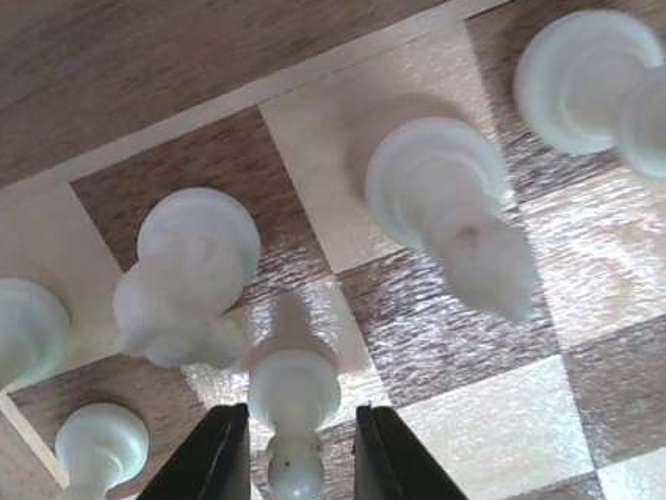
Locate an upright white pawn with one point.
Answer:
(293, 400)

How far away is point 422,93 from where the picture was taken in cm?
8.7

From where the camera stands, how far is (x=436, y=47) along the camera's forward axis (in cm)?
8.4

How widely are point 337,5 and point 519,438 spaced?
0.084m

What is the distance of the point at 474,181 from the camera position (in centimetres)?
7.9

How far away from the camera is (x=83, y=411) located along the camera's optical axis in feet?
0.345

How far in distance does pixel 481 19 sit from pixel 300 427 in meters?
0.064

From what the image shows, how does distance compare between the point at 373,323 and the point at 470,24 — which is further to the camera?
the point at 373,323

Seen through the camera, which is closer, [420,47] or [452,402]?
[420,47]

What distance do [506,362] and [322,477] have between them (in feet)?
0.130

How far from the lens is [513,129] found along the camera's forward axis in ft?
0.296

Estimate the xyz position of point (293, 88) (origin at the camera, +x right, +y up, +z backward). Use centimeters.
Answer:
(-0.6, 2.3, -8.5)

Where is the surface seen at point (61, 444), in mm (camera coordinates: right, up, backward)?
(-47, -33, -104)

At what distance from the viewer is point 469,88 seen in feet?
0.285

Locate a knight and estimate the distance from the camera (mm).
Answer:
[185,282], 73 mm

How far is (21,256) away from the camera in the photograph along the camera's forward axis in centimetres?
9.3

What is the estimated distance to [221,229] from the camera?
0.283 feet

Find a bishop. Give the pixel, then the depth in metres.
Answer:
(447, 201), 0.073 metres
